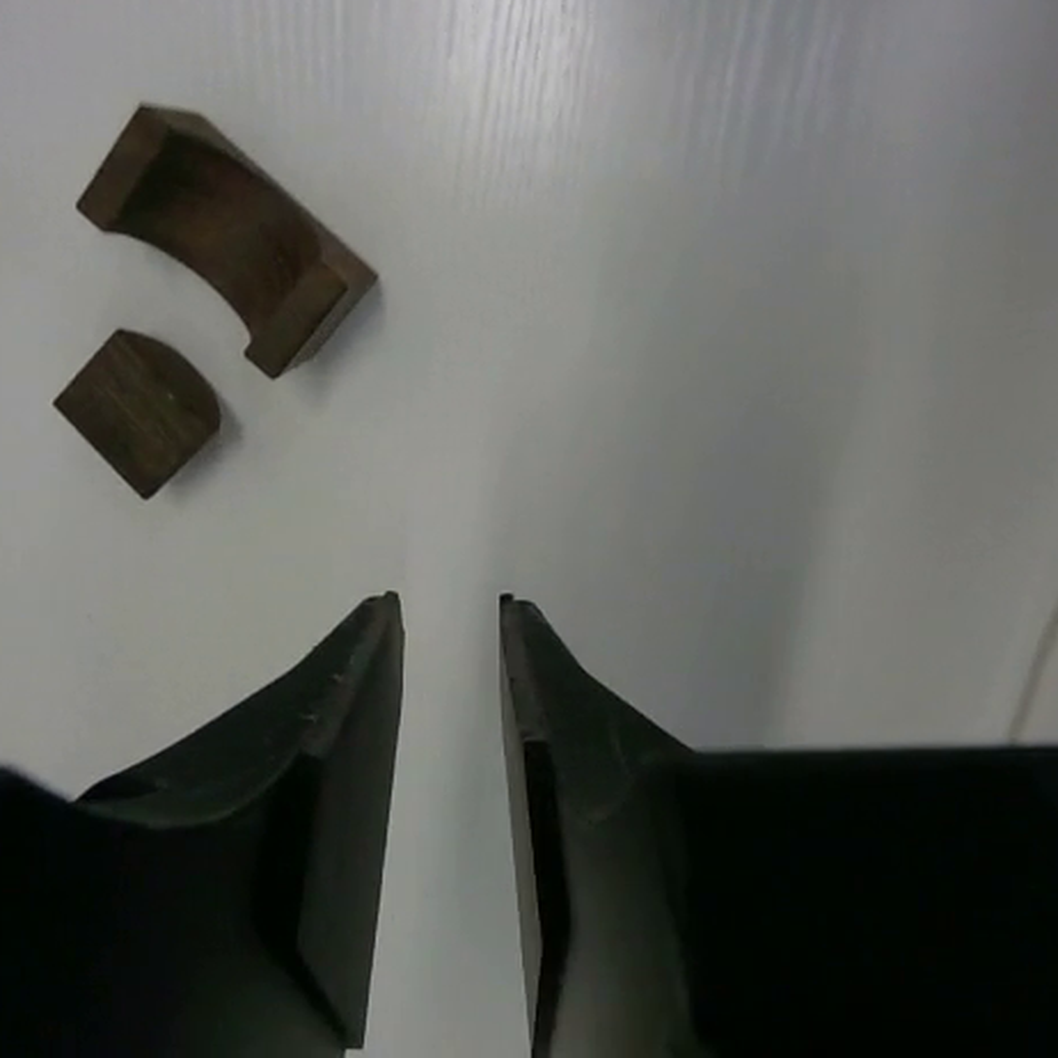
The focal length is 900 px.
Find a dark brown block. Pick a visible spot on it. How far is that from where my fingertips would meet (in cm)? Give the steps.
Where the fingertips would meet: at (446, 621), depth: about 14.9 cm
Dark brown block: at (175, 186), depth: about 20.7 cm
Ahead = object depth - fingertip depth = 20.7 - 14.9 = 5.8 cm
Right of the fingertips: about -6.6 cm
Down from the fingertips: about -9.3 cm
Straight-line distance = sqrt(ahead^2 + right^2 + down^2) = sqrt(5.8^2 + (-6.6)^2 + (-9.3)^2) = 12.8 cm
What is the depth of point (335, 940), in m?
0.098
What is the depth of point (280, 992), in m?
0.076
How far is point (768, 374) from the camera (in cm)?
22.1
